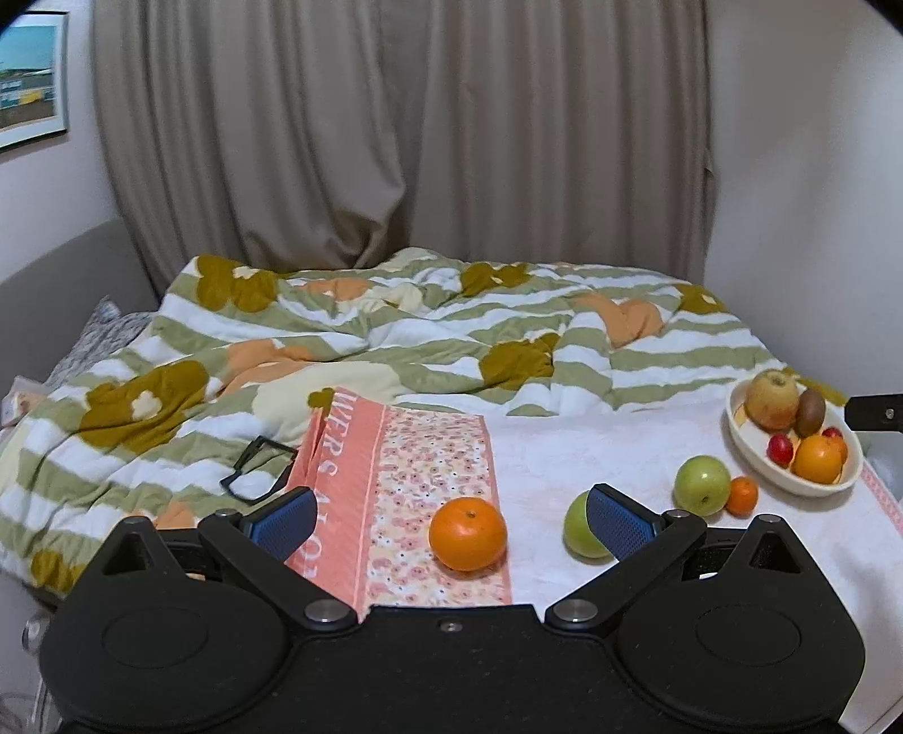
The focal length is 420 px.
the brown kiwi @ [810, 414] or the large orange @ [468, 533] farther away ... The brown kiwi.
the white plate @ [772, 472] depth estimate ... 12.6 inches.
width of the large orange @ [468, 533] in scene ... 2.3 inches.
